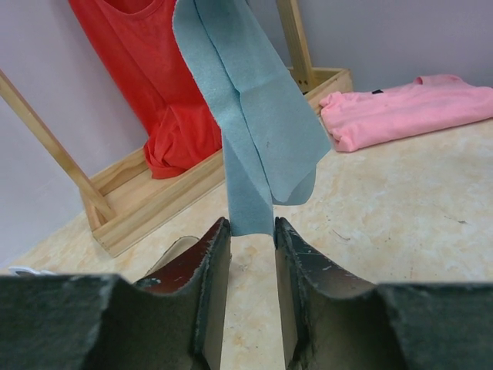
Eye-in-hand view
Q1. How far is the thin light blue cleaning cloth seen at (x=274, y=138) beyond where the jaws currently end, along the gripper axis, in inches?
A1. Roughly 0.9 in ahead of the tips.

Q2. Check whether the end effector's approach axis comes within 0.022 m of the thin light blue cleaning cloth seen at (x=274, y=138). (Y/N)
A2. N.

